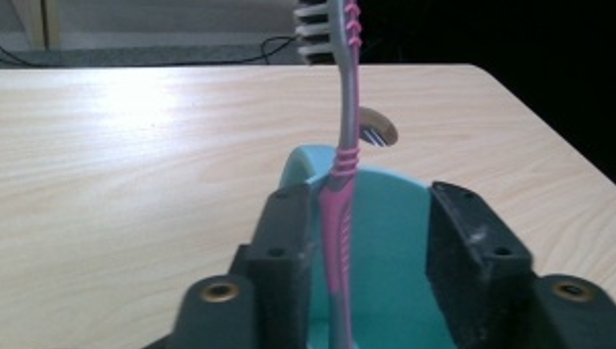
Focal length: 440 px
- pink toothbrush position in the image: (339,207)
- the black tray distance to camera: Can't see any black tray
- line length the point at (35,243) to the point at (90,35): 149.7 cm
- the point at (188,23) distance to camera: 176.3 cm
